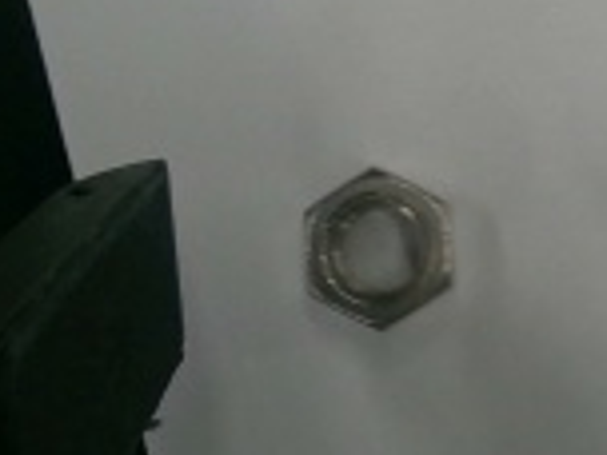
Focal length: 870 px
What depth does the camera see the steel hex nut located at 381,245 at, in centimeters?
13.4 centimeters
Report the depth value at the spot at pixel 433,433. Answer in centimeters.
13.2 centimeters
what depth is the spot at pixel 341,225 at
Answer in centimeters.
12.7 centimeters
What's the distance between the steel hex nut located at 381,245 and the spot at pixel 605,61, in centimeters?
4.5 centimeters
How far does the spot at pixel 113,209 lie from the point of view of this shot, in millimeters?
88 millimeters
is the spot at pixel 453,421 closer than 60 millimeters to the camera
no
